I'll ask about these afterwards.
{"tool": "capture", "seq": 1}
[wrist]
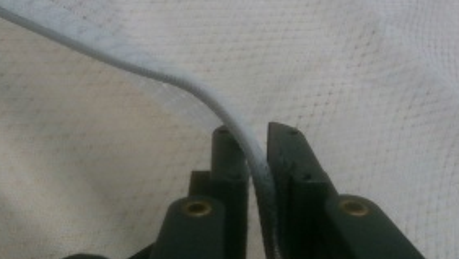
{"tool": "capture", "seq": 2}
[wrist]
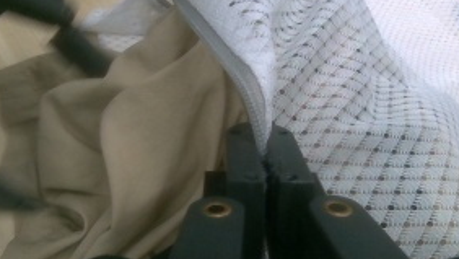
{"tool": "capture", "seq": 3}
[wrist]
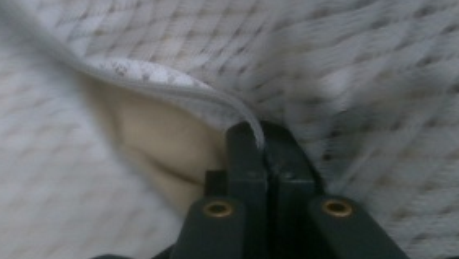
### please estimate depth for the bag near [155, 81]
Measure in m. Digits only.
0.116

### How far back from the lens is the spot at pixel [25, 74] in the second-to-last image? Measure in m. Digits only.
0.236

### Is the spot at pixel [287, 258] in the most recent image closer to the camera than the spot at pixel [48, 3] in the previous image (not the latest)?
yes

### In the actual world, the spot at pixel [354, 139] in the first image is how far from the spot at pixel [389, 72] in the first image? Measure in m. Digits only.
0.056

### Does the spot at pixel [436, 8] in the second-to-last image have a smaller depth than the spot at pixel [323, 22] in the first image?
no

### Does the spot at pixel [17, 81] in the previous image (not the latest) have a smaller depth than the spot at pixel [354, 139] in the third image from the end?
no

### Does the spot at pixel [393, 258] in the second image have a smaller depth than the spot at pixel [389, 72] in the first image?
yes

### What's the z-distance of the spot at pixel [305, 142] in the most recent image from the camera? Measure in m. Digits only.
0.093

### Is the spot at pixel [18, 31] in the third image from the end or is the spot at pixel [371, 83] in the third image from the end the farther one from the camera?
spot at pixel [371, 83] in the third image from the end

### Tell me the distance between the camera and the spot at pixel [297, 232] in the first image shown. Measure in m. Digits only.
0.079

